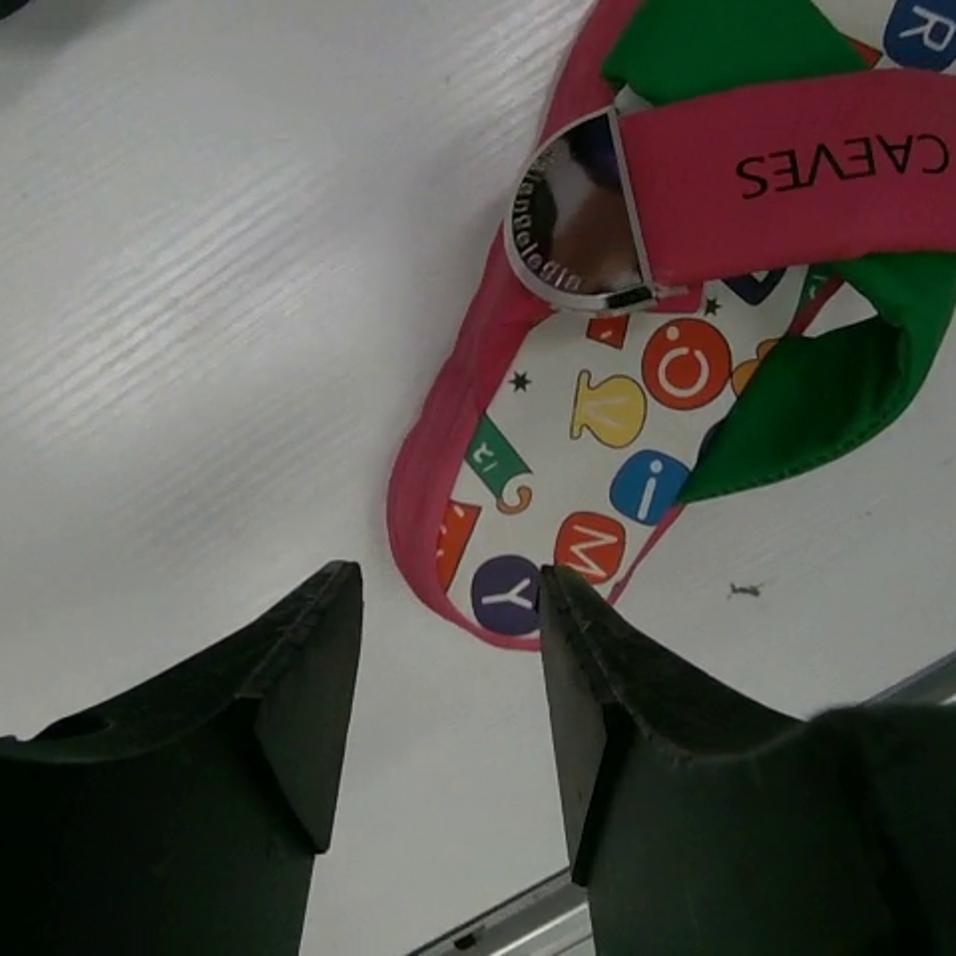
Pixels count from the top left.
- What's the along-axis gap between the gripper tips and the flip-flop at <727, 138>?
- 0.090 metres
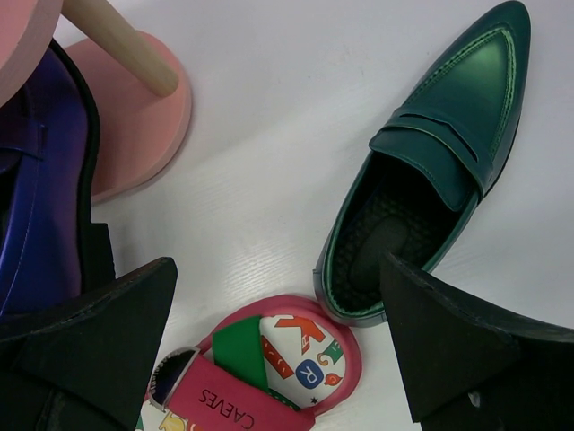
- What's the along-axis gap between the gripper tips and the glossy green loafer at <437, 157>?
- 0.105 metres
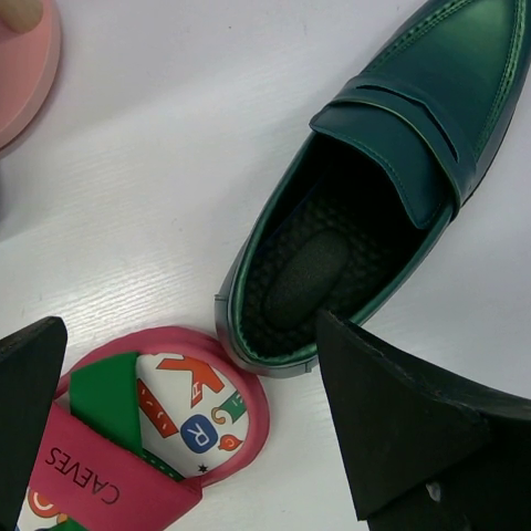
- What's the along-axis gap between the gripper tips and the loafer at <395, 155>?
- 0.091 metres
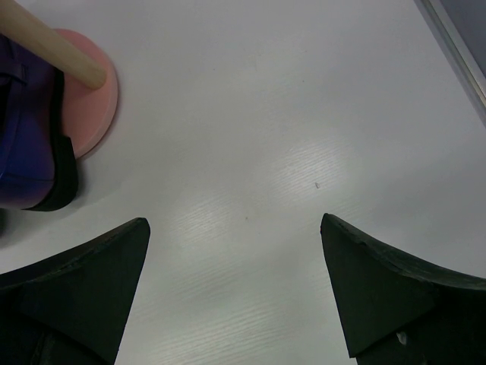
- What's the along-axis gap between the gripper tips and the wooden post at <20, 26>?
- 0.190 metres
